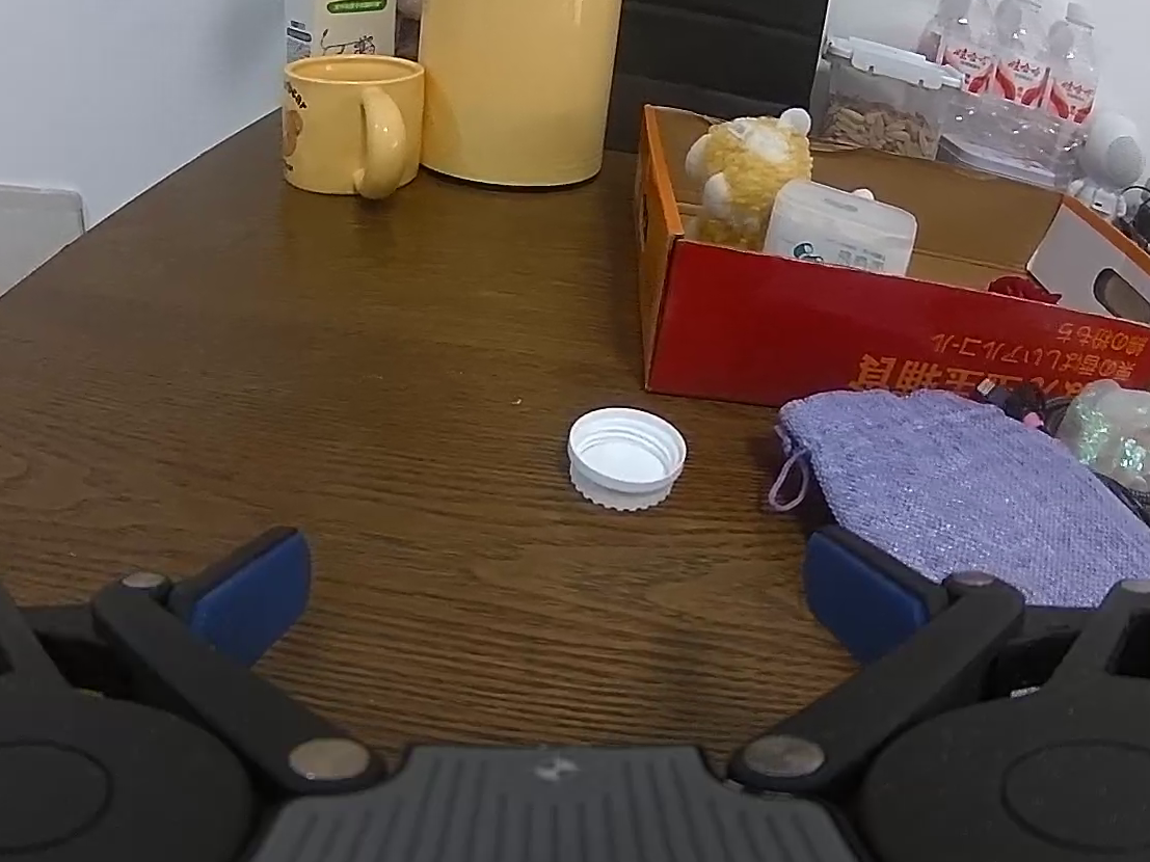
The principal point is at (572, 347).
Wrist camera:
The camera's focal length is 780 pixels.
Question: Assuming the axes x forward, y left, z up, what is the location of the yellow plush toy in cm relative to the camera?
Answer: (34.1, -8.5, 8.3)

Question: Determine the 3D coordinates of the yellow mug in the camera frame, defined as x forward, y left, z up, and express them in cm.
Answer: (45.1, 12.6, 14.0)

